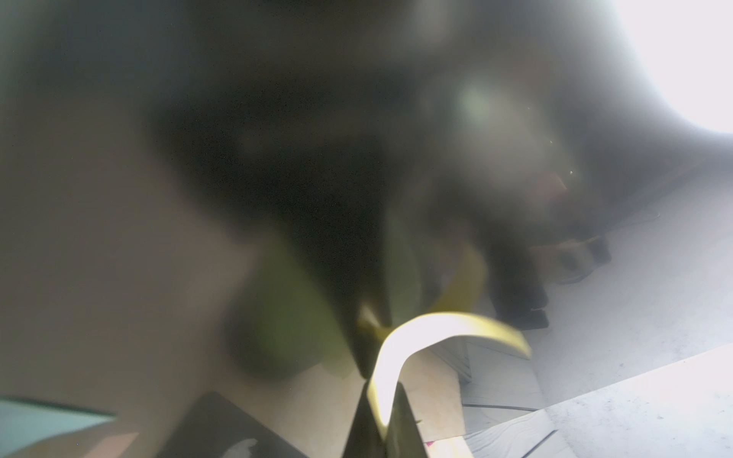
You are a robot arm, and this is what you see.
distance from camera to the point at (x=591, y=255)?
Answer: 3.5 inches
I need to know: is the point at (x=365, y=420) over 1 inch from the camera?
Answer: Yes
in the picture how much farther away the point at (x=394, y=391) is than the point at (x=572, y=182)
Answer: 0.9 inches
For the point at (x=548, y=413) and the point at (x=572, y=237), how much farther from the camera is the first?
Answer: 21.3 inches
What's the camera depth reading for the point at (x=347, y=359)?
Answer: 4.0 inches
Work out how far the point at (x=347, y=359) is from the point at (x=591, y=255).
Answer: 3.8 inches
